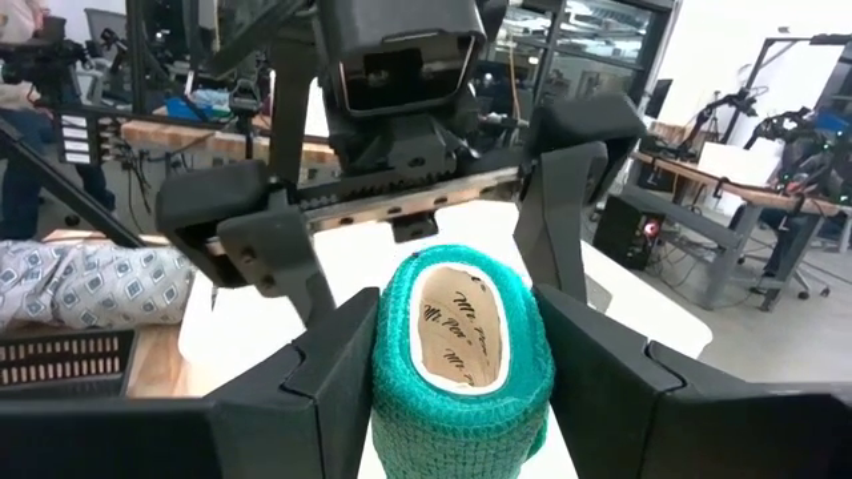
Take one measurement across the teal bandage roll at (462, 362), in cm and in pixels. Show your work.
Actual span: about 3.7 cm
Edges: (373, 362), (551, 362)
Apparent span = 551 - 373 = 178 px
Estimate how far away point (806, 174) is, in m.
2.880
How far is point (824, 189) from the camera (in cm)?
292.9
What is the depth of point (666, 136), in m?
4.008
